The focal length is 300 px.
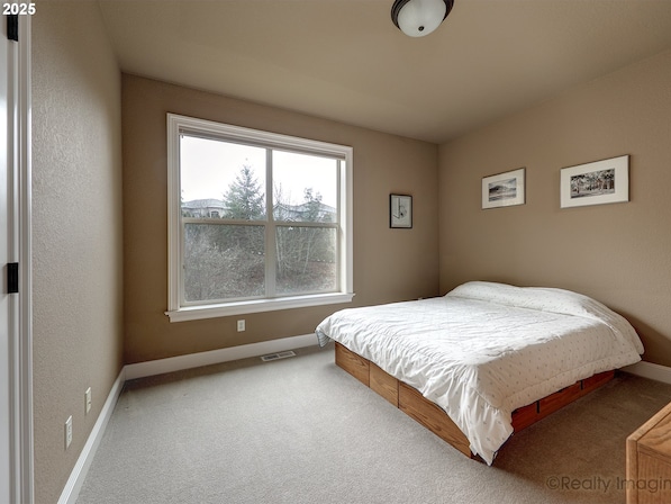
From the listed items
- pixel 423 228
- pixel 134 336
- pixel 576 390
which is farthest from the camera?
pixel 423 228

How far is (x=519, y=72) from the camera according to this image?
266cm

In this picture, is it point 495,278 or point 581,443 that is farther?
point 495,278

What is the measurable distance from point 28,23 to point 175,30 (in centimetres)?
135

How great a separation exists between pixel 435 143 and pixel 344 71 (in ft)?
7.57

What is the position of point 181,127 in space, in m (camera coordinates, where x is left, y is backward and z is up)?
(1.45, -2.89, 1.17)

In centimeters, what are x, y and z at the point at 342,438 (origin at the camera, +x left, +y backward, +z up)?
(-4, -184, -114)

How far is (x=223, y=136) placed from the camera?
10.1 ft

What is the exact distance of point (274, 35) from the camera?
2.22 m

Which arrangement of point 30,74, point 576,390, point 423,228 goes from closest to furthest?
point 30,74 < point 576,390 < point 423,228

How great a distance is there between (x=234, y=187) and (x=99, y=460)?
2.40 meters

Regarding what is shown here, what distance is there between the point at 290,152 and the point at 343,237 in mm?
1188

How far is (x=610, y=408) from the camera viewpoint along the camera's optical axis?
206cm

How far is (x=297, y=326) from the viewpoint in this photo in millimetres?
3469

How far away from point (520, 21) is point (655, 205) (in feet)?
6.23

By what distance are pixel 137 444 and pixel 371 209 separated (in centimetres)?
315

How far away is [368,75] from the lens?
272 centimetres

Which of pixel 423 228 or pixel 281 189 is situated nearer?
pixel 281 189

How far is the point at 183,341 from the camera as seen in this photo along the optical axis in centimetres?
291

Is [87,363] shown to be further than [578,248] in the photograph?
No

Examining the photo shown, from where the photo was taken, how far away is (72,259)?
154 cm

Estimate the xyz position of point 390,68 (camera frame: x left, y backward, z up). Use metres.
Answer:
(-0.48, -2.61, 1.60)

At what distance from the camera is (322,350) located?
3353mm
